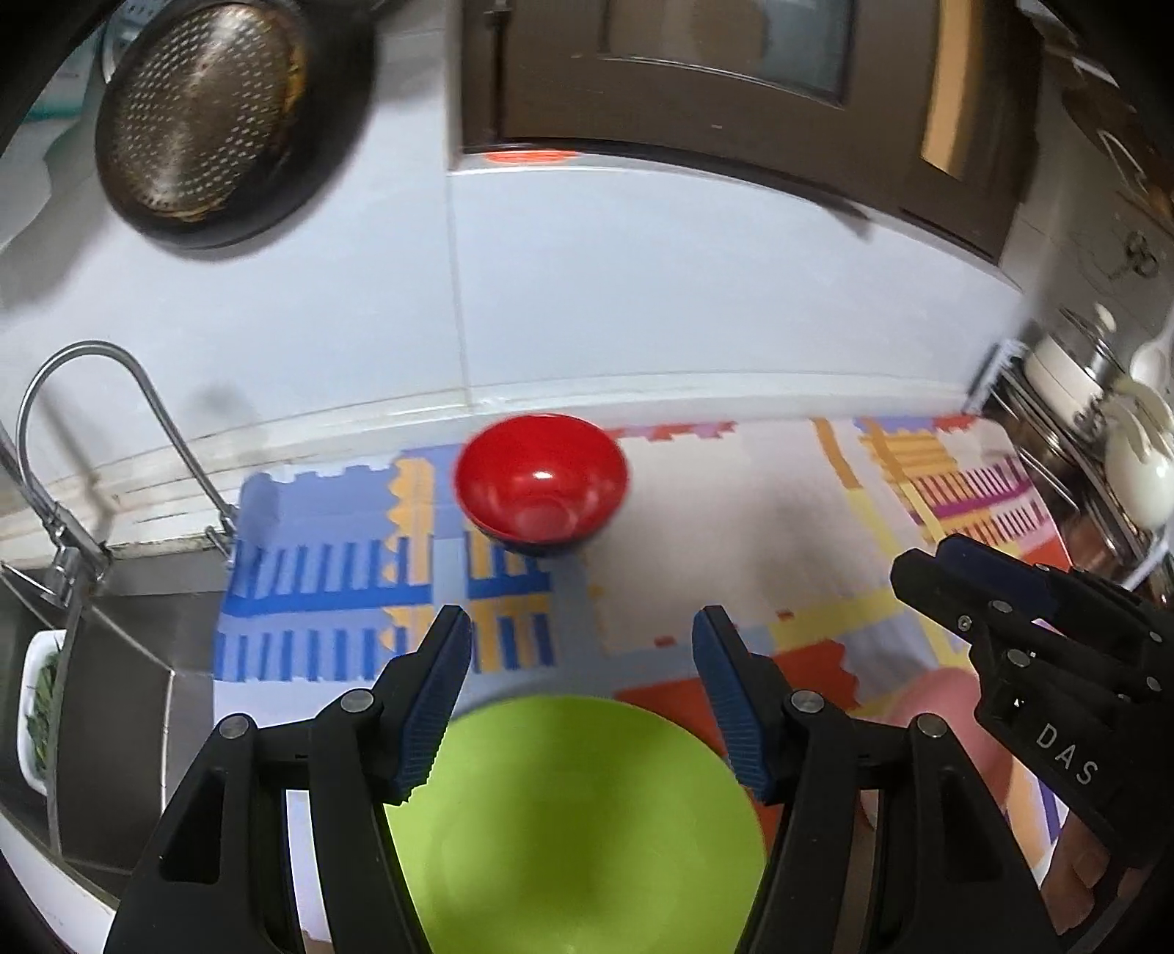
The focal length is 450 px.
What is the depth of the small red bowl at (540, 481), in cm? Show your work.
True size ≈ 11.1 cm
Opposite edges: (486, 534), (595, 425)
Size in pixels = √((595 - 486)² + (534 - 425)²) = 154 px
Depth = focal length · true size / size in pixels = 450 · 11.1 / 154 = 32.4 cm
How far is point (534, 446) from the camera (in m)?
0.341
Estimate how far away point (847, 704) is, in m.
0.259
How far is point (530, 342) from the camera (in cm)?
34.2
